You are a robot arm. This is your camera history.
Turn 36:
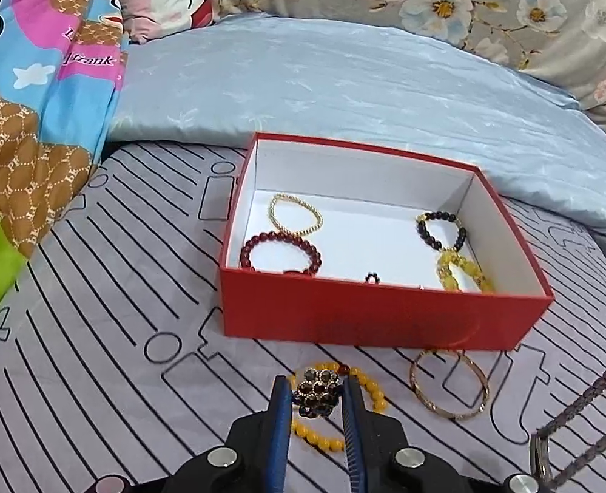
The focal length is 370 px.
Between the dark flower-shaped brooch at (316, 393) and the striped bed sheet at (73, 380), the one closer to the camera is the dark flower-shaped brooch.
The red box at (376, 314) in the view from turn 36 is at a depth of 22.5 cm.
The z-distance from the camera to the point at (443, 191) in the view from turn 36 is 37.4 cm.
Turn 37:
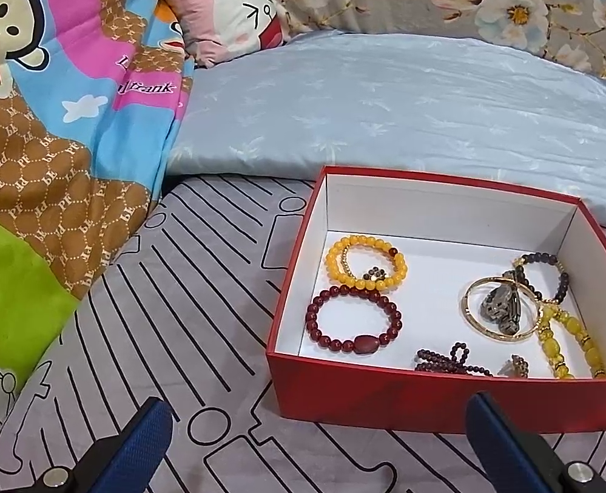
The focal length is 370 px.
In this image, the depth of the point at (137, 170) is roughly 39.1 cm.
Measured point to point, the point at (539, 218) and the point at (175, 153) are 38.6 cm apart.
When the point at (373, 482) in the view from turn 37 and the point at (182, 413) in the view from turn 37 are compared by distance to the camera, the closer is the point at (373, 482) in the view from turn 37.
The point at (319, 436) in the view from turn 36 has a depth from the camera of 19.6 cm.
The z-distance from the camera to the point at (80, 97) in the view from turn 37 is 40.5 cm.
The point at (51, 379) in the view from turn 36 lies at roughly 19.7 cm from the camera.
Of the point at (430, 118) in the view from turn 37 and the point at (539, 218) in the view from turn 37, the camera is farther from the point at (430, 118) in the view from turn 37.
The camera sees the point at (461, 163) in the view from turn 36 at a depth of 35.2 cm.
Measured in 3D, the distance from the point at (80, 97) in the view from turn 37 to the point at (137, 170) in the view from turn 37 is 15.7 cm.
